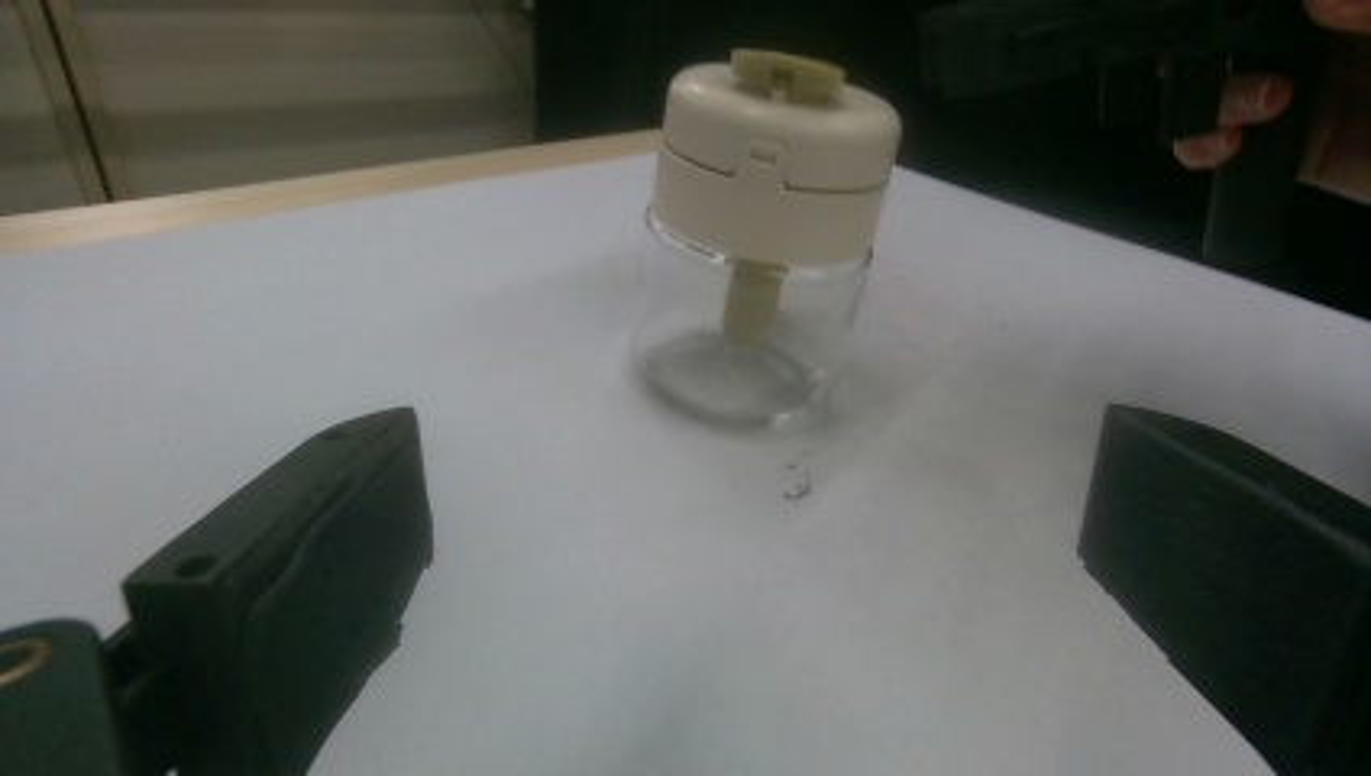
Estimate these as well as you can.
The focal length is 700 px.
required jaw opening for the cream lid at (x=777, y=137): 7.2cm
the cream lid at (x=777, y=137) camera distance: 20.5cm
